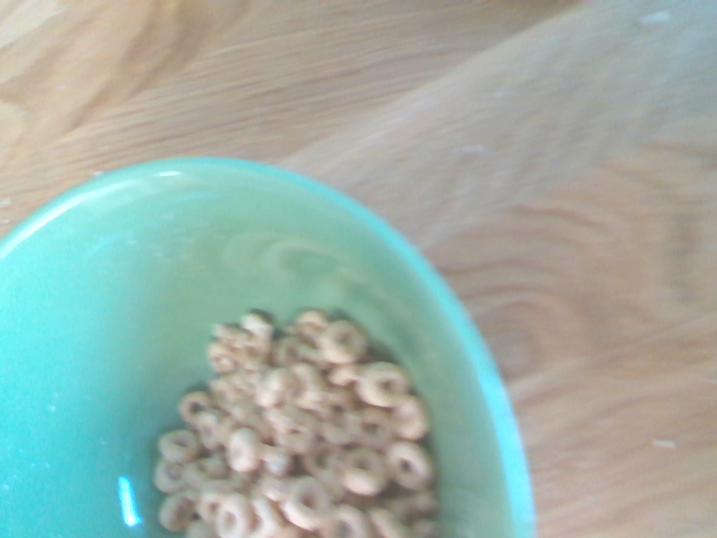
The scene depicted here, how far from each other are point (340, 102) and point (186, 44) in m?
0.065

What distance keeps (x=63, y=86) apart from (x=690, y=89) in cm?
21.8

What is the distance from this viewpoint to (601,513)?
0.190m

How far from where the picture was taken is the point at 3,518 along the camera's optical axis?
181 millimetres

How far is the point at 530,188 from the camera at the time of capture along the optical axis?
0.209 metres

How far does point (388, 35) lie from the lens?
0.754 ft

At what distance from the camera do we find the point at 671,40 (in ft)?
0.673

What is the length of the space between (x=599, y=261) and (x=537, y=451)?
58 millimetres

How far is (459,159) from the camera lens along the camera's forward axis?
0.710 ft

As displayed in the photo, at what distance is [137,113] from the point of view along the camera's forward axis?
0.250 metres

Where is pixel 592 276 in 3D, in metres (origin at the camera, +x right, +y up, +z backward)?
(0.068, -0.004, -0.200)

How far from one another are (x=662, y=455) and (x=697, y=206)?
71 mm

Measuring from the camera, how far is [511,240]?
20.8 cm

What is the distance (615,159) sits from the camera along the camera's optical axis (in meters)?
0.204

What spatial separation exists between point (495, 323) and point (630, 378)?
0.040 meters

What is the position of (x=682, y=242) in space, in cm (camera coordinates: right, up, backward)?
(9.2, 0.6, -19.5)

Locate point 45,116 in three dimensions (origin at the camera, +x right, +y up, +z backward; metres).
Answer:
(-0.119, 0.056, -0.261)

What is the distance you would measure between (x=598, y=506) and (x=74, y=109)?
0.736 ft
